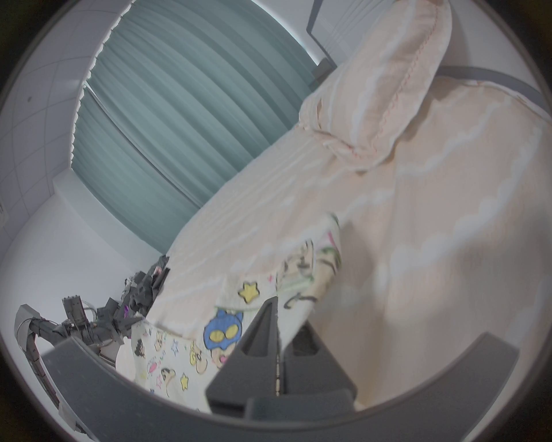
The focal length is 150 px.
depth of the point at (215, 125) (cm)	110.9
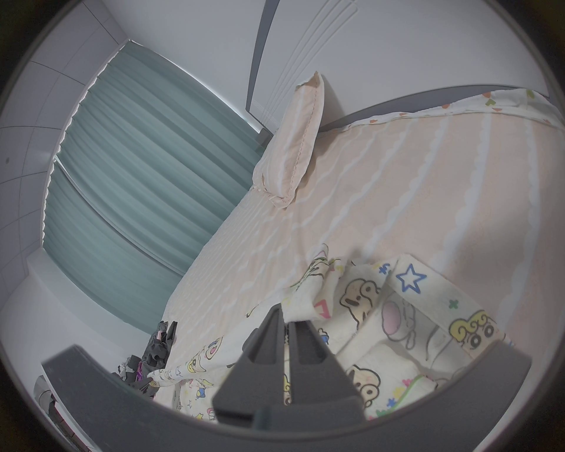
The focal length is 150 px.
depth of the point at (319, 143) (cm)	54.2
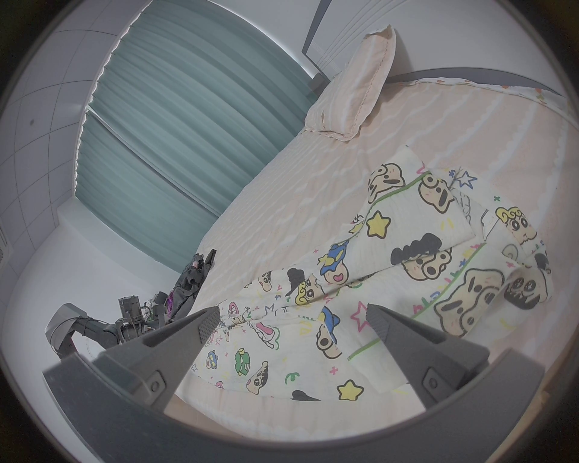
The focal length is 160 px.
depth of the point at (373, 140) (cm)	30.2
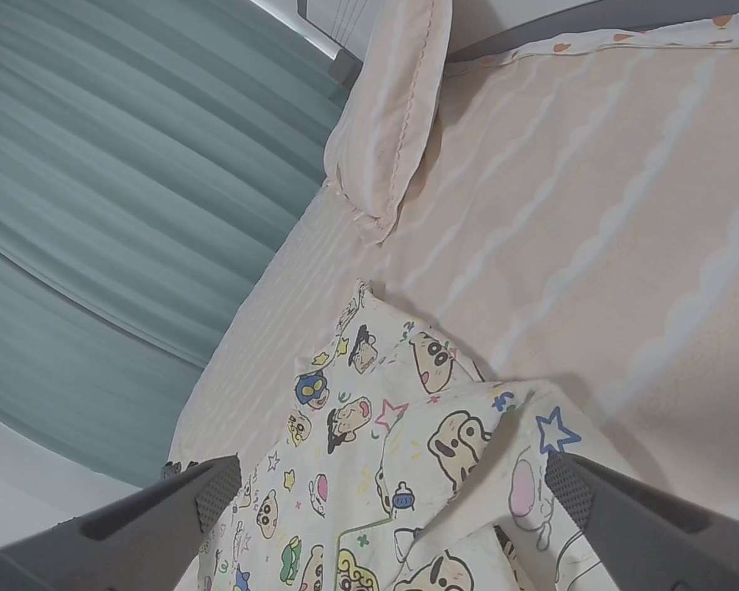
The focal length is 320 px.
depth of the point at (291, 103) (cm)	136.7
